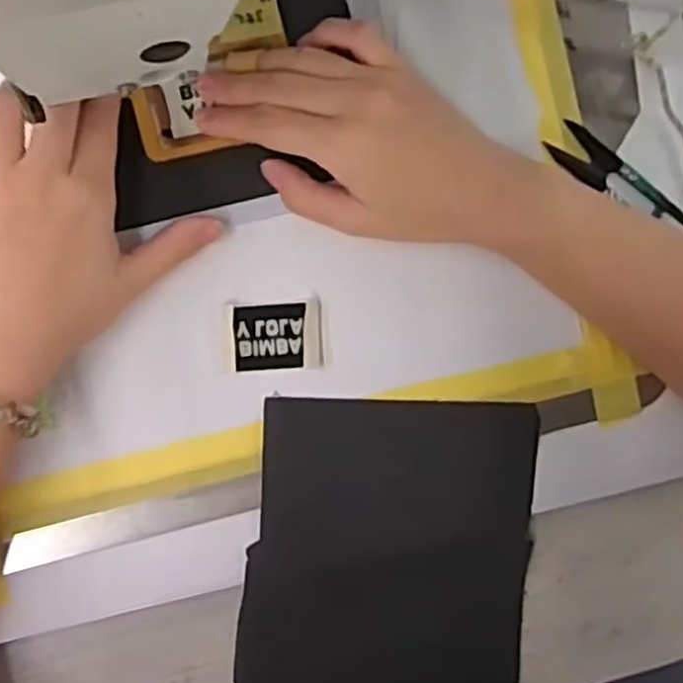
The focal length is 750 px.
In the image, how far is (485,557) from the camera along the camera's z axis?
1.309 ft

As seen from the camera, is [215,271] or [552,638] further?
[552,638]

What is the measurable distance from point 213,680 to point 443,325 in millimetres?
222

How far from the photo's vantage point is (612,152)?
399 millimetres

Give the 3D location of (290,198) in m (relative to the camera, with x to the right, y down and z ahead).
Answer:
(-0.025, -0.069, 0.366)

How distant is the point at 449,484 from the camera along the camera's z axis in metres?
0.393

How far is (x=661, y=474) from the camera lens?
407mm

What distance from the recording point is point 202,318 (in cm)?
37.0

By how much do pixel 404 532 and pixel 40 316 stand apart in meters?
0.212

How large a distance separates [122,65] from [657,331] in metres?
0.263

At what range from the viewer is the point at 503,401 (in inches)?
15.29

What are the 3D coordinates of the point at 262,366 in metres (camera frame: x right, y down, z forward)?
(-0.040, 0.012, 0.373)

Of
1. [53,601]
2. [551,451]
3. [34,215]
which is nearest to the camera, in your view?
[34,215]

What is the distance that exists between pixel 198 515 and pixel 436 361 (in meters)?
0.144

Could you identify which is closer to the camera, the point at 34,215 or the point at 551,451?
the point at 34,215

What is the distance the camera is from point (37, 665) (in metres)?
0.377

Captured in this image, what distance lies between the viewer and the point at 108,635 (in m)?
0.380

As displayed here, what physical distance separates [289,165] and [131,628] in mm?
249

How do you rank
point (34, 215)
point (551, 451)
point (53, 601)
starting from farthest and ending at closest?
1. point (551, 451)
2. point (53, 601)
3. point (34, 215)

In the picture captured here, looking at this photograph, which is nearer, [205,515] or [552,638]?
[205,515]

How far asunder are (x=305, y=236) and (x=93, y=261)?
0.349ft

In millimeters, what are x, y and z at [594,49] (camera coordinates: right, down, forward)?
(131, -151, 405)

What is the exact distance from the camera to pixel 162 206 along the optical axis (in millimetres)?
366
